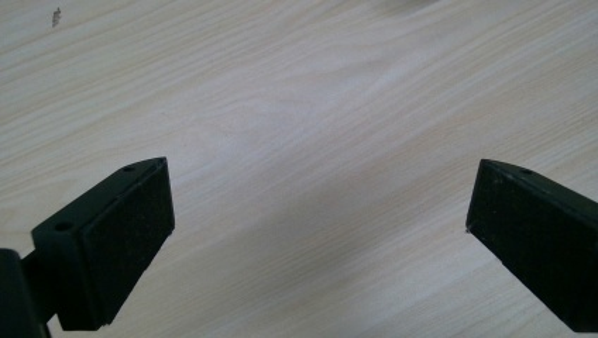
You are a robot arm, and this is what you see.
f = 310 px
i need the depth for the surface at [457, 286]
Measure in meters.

about 0.171 m

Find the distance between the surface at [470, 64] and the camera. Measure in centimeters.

about 20.2 cm

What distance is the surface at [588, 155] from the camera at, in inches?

about 7.3 in

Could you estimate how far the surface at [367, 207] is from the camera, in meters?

about 0.183 m

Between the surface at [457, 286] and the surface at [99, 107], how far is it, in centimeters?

about 25.0 cm

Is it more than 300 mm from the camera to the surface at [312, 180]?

no

